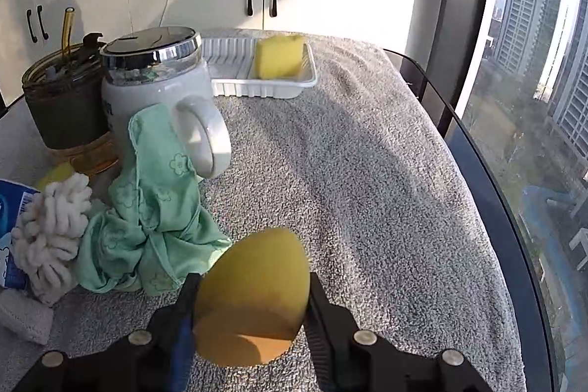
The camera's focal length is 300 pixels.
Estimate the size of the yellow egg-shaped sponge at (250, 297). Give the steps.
Actual size ≈ 3.7 cm
Opposite edges: (196, 297), (308, 297)
Size in pixels = 308 − 196 = 112 px
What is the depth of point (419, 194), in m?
0.246
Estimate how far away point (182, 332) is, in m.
0.082
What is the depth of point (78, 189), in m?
0.150
